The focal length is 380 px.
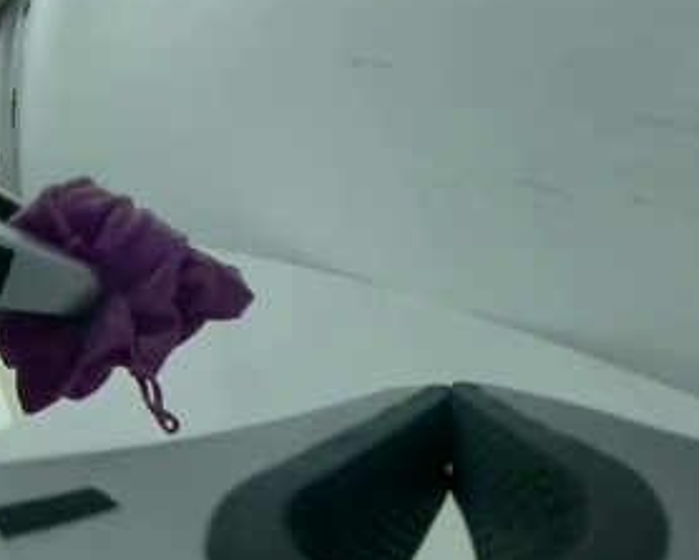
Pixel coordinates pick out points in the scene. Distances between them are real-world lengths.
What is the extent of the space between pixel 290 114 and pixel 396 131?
204 millimetres

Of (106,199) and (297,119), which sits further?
(297,119)

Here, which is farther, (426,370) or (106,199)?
(426,370)

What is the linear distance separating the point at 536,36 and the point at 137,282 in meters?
0.427

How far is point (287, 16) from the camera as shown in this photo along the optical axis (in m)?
0.536

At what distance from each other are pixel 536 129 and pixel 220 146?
0.586 metres

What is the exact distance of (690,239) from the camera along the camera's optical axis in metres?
0.288

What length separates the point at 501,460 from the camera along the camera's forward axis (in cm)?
8.2

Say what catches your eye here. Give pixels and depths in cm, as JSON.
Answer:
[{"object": "bunched purple cloth", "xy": [109, 282], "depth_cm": 17.5}]

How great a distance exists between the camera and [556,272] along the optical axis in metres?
0.388

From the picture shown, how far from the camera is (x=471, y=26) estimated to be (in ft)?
1.203

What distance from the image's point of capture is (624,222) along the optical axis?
1.073 feet

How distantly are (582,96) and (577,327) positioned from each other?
264 mm

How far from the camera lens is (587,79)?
1.007 ft

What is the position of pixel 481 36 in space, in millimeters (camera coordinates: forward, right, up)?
(364, 144, 283)

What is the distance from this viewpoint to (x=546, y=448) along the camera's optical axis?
6.9cm

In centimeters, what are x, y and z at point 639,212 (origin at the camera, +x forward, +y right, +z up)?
(31.4, 29.6, 5.9)

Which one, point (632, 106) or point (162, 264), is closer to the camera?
point (162, 264)
